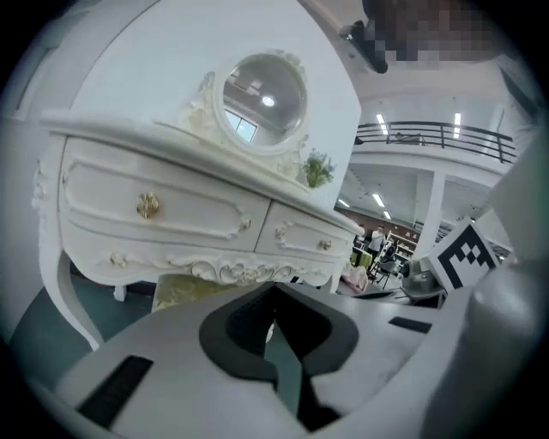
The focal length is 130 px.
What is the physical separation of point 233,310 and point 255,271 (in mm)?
232

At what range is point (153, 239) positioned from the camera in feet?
0.52

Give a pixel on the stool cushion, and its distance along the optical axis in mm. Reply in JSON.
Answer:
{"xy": [184, 291], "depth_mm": 298}

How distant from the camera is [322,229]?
0.35 m

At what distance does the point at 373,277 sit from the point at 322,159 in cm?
385.2

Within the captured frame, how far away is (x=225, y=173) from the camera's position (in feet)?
0.61

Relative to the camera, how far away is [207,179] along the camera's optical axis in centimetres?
18.2

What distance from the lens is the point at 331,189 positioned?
0.95 metres

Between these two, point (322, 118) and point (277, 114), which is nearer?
point (277, 114)

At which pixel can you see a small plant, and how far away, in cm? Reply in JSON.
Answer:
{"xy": [317, 168], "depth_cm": 66.6}

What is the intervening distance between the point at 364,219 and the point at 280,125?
5798 millimetres

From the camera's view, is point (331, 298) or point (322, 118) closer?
point (331, 298)

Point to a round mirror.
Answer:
[263,99]

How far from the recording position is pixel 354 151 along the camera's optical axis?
2498mm

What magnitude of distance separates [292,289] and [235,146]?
593mm

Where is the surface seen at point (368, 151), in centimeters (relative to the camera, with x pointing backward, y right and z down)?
(-222.4, 205.3, -148.4)

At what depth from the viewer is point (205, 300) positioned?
0.07 metres

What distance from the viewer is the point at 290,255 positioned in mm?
330

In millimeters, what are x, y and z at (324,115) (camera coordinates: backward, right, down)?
(-714, 357, -724)

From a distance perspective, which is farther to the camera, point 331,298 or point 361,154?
point 361,154
